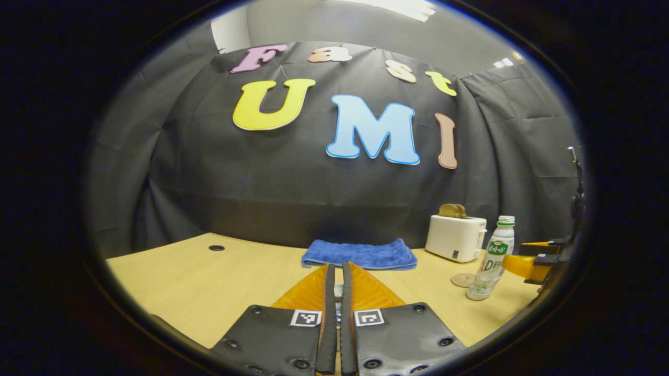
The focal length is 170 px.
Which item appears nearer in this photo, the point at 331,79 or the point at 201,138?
the point at 201,138

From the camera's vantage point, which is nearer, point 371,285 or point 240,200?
point 371,285

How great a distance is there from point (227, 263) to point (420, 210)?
0.70 metres

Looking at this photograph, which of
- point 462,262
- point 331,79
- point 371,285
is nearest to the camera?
point 371,285

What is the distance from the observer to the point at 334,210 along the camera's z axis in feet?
1.88

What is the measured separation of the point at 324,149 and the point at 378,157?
201mm

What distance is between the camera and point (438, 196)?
61.1 centimetres

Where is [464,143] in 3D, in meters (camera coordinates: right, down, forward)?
(0.691, -0.296, 0.647)

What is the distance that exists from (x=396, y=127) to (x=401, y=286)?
631mm

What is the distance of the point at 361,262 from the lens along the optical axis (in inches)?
17.65

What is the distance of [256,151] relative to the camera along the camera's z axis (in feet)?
1.78

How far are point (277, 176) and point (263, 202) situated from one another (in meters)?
0.12

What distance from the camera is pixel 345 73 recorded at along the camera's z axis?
60.1 cm

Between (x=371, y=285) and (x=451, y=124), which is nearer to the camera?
(x=371, y=285)

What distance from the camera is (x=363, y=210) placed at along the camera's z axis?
0.58m

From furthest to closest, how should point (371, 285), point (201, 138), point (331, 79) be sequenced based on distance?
point (331, 79), point (201, 138), point (371, 285)

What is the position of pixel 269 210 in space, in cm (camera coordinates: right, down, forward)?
(-23.1, 7.2, 56.0)

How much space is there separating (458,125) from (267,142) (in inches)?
37.59

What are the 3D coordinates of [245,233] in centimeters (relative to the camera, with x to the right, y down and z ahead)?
(-35.0, 18.3, 57.4)

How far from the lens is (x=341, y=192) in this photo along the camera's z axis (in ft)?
1.87

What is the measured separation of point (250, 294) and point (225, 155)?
0.55 meters

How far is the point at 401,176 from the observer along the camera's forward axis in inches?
23.28

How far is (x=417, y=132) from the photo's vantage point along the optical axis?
610 millimetres
